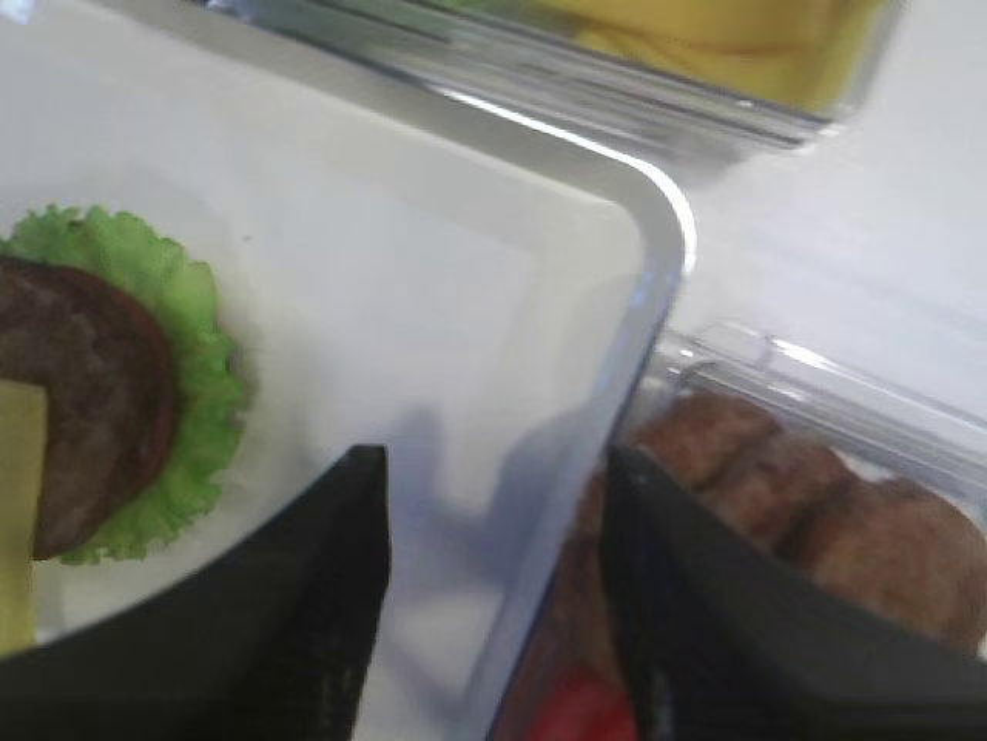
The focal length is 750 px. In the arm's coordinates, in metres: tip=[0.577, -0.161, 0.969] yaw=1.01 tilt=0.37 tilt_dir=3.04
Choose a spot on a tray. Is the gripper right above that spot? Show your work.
Tray: at (448, 277)
Where the gripper would land: (561, 424)
Gap right in the picture ≈ -0.039 m
Gap up in the picture ≈ 0.050 m
Picture right, in the arm's axes = (cos(yaw), sin(yaw)) = (cos(1.01), sin(1.01)) = (0.532, 0.847)
Picture up, in the arm's axes = (-sin(yaw), cos(yaw)) = (-0.847, 0.532)
Move = gap right × picture right + gap up × picture up = -0.039 × (0.532, 0.847) + 0.050 × (-0.847, 0.532) = (-0.063, -0.006) m
Goal = tip + move = (0.577, -0.161) + (-0.063, -0.006) = (0.514, -0.167) m
Distance to move = √((-0.063)² + (-0.006)²) = 0.063 m
Lined up (within 0.02 m)? 0.063 ≥ 0.02, so no
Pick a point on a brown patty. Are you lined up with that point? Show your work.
Brown patty: at (70, 340)
Where the gripper would land: (561, 424)
Gap right in the picture ≈ -0.141 m
Gap up in the picture ≈ 0.029 m
Picture right, in the arm's axes = (cos(yaw), sin(yaw)) = (cos(1.01), sin(1.01)) = (0.532, 0.847)
Picture up, in the arm's axes = (-sin(yaw), cos(yaw)) = (-0.847, 0.532)
Move = gap right × picture right + gap up × picture up = -0.141 × (0.532, 0.847) + 0.029 × (-0.847, 0.532) = (-0.100, -0.104) m
Goal = tip + move = (0.577, -0.161) + (-0.100, -0.104) = (0.477, -0.265) m
Distance to move = √((-0.100)² + (-0.104)²) = 0.144 m
Lined up (within 0.02 m)? 0.144 ≥ 0.02, so no
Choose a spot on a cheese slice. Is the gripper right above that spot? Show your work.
Cheese slice: at (22, 402)
Where the gripper would land: (561, 424)
Gap right in the picture ≈ -0.156 m
Gap up in the picture ≈ 0.011 m
Picture right, in the arm's axes = (cos(yaw), sin(yaw)) = (cos(1.01), sin(1.01)) = (0.532, 0.847)
Picture up, in the arm's axes = (-sin(yaw), cos(yaw)) = (-0.847, 0.532)
Move = gap right × picture right + gap up × picture up = -0.156 × (0.532, 0.847) + 0.011 × (-0.847, 0.532) = (-0.092, -0.126) m
Goal = tip + move = (0.577, -0.161) + (-0.092, -0.126) = (0.485, -0.287) m
Distance to move = √((-0.092)² + (-0.126)²) = 0.156 m
Lined up (within 0.02 m)? 0.156 ≥ 0.02, so no
